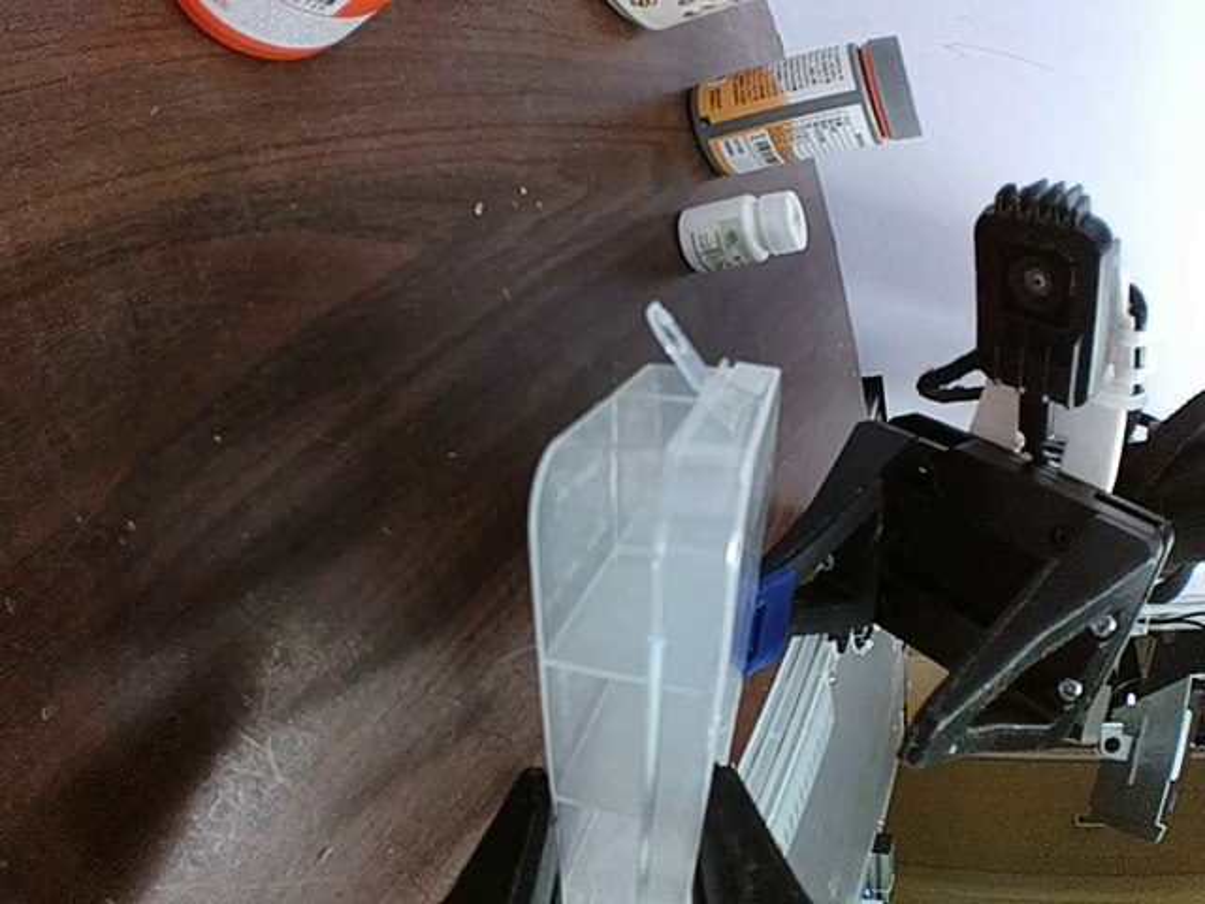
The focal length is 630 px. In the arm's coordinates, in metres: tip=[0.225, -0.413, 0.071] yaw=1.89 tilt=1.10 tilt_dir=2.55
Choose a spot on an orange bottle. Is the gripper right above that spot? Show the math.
Orange bottle: at (270, 29)
Going straight down, the gripper lands at: (387, 731)
Error right in the picture ≈ -0.058 m
Error up in the picture ≈ 0.136 m
Picture right, in the arm's axes = (cos(yaw), sin(yaw)) = (cos(1.89), sin(1.89)) = (-0.314, 0.949)
Picture up, in the arm's axes = (-sin(yaw), cos(yaw)) = (-0.949, -0.314)
Move = error right · picture right + error up · picture up = -0.058 · (-0.314, 0.949) + 0.136 · (-0.949, -0.314) = (-0.111, -0.098) m
Target = tip + move = (0.225, -0.413) + (-0.111, -0.098) = (0.114, -0.511) m
Length of the move = √((-0.111)² + (-0.098)²) = 0.148 m
Lined up (within 0.02 m)? 0.148 ≥ 0.02, so no
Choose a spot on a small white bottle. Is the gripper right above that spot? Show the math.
Small white bottle: at (742, 230)
Going straight down, the gripper lands at: (387, 731)
Error right in the picture ≈ 0.130 m
Error up in the picture ≈ 0.171 m
Picture right, in the arm's axes = (cos(yaw), sin(yaw)) = (cos(1.89), sin(1.89)) = (-0.314, 0.949)
Picture up, in the arm's axes = (-sin(yaw), cos(yaw)) = (-0.949, -0.314)
Move = error right · picture right + error up · picture up = 0.130 · (-0.314, 0.949) + 0.171 · (-0.949, -0.314) = (-0.203, 0.070) m
Target = tip + move = (0.225, -0.413) + (-0.203, 0.070) = (0.022, -0.343) m
Length of the move = √((-0.203)² + 0.070²) = 0.215 m
Lined up (within 0.02 m)? 0.215 ≥ 0.02, so no
